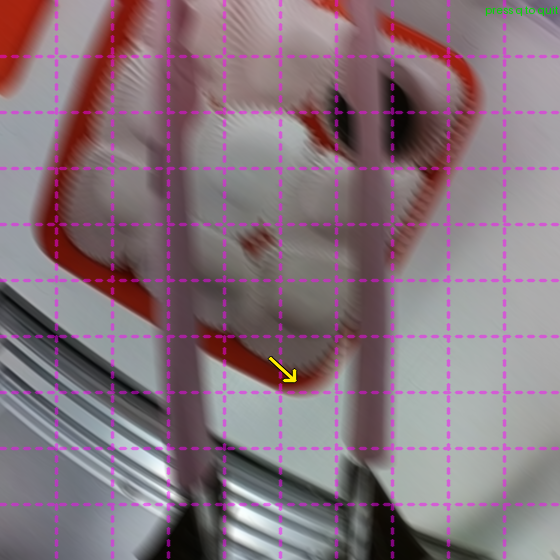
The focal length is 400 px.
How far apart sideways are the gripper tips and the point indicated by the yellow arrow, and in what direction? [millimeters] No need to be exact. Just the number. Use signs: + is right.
6
